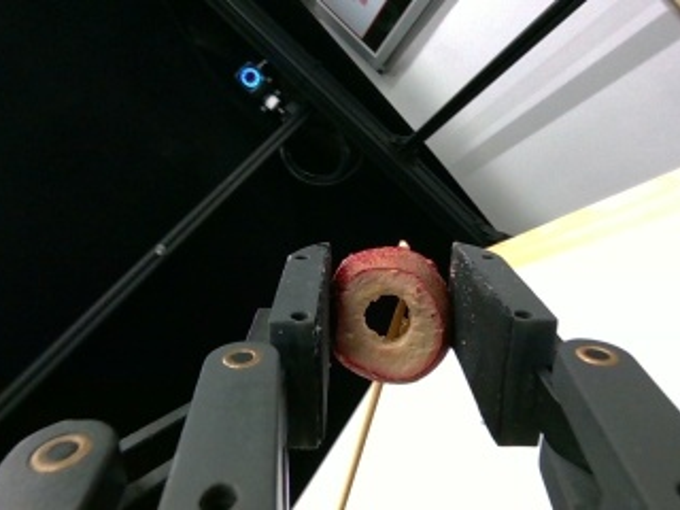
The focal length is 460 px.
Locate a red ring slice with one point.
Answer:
(392,313)

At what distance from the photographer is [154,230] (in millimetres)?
1271

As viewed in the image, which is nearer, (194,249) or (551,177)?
(194,249)

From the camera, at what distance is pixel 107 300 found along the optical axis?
1145 mm

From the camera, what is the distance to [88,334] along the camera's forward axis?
110.7 cm

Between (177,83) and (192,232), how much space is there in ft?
1.534

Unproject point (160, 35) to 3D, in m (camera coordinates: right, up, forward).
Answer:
(-0.538, 0.661, 1.392)

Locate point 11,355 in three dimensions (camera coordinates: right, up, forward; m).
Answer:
(-0.758, -0.233, 1.080)

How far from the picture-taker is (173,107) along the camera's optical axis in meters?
1.368

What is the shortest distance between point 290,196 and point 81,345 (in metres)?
0.709

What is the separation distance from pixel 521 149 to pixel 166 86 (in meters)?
1.179

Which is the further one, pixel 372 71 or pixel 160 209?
pixel 372 71

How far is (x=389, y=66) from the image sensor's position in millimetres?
1713

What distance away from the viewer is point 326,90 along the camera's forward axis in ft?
4.701

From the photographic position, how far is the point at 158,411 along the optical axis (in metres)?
1.187

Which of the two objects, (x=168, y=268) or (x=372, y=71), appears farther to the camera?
(x=372, y=71)

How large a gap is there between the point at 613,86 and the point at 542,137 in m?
0.263

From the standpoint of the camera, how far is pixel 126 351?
1.179 meters
